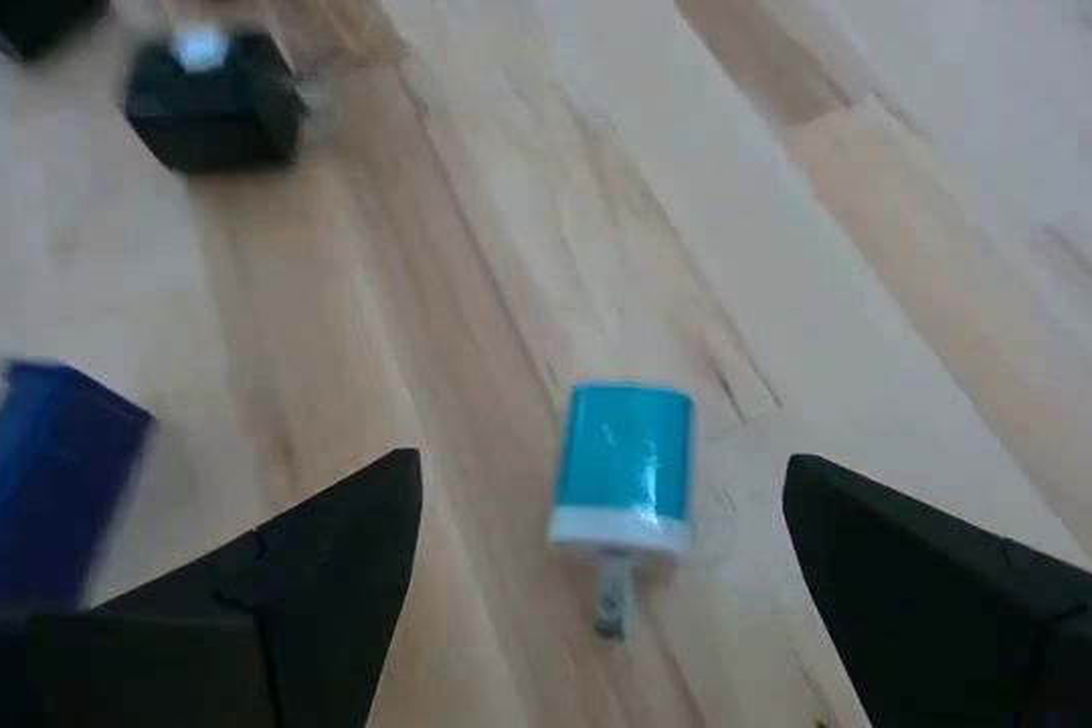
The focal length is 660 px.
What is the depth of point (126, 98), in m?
0.184
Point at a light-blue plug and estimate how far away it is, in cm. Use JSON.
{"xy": [629, 449], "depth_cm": 13.6}
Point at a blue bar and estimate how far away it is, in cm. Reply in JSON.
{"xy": [47, 486], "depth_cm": 14.3}
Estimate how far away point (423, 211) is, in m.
0.200
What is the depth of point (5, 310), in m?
0.193
